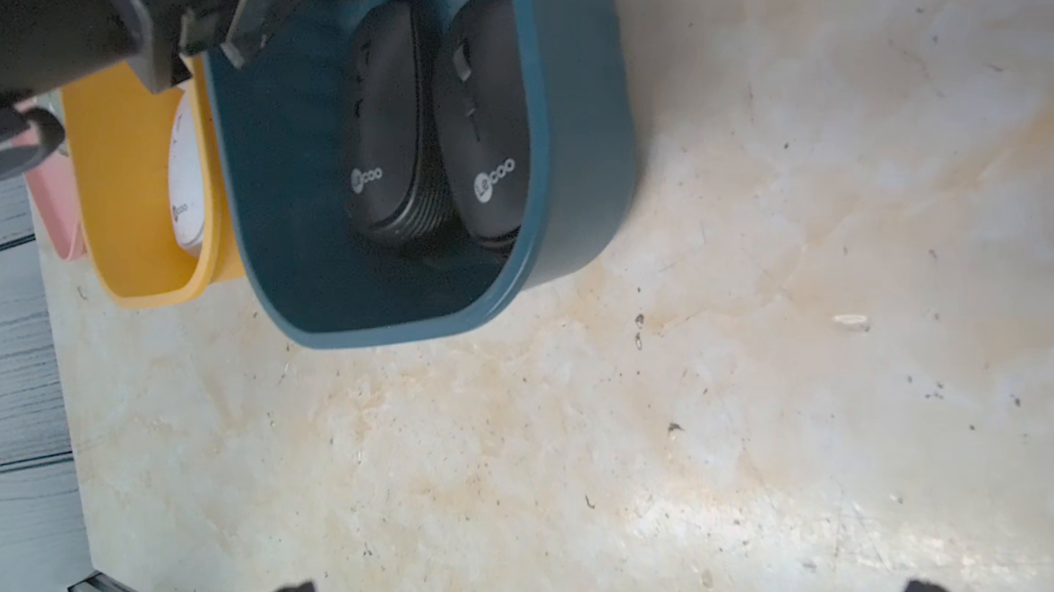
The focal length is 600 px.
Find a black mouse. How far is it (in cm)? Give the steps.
Location: (477, 72)
Endpoints: (466, 4), (500, 251)
Apparent size = √((500 - 466)² + (251 - 4)²) = 249 px
Physical size ≈ 8.0 cm
Depth = focal length · physical size / apparent size = 600 · 8.0 / 249 = 19.3 cm
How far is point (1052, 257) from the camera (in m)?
0.14
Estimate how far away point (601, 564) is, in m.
0.23
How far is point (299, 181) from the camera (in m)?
0.24
